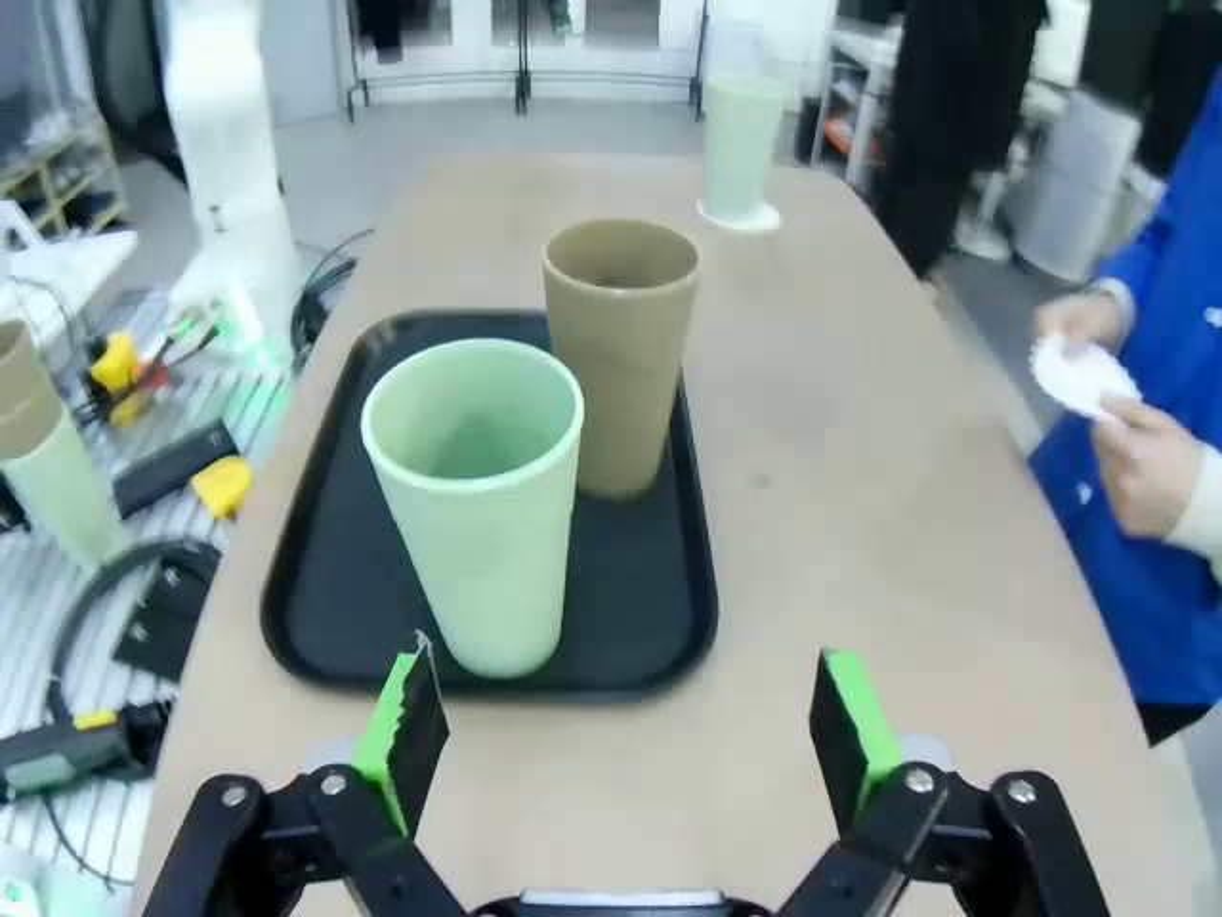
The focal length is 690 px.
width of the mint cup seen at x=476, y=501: 8 centimetres
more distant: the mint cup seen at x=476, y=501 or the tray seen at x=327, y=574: The tray
